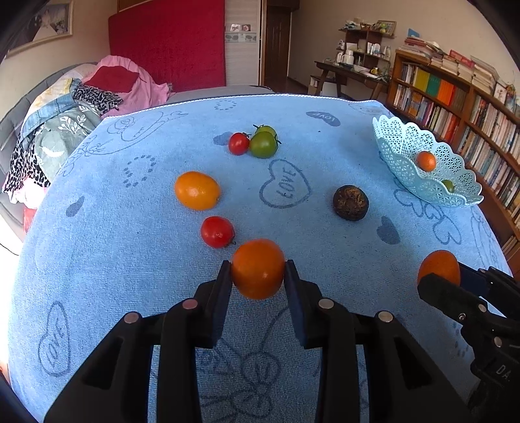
The orange tomato located at <257, 268> doesn't move. Which way, right or left, does the blue cloth located at <97, 260> need to travel in the image to reach it?
Answer:
Right
Is the orange tomato located at <257, 268> too wide for gripper fingers that max out at 0.5in? Answer yes or no.
Answer:
Yes
